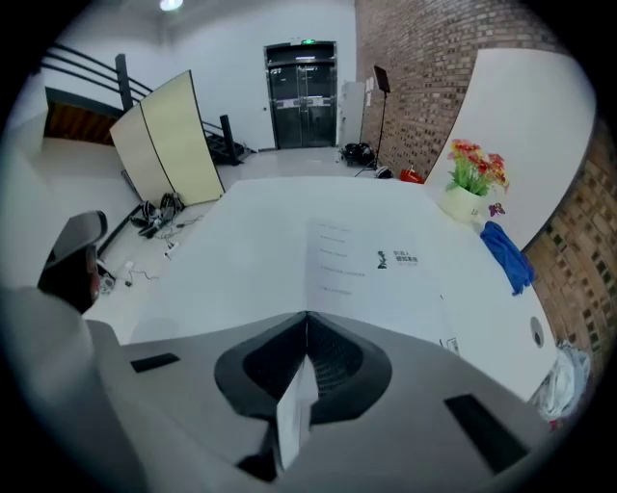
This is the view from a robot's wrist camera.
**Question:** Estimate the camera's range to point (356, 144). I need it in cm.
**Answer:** approximately 269.3 cm

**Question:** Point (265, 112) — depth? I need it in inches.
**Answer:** approximately 134.2 in

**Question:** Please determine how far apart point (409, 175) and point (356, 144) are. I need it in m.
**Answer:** approximately 1.898 m

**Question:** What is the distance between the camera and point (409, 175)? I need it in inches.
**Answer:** approximately 53.6 in

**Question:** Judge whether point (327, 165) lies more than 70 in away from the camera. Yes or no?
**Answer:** yes

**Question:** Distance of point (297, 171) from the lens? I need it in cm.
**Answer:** approximately 270.9 cm

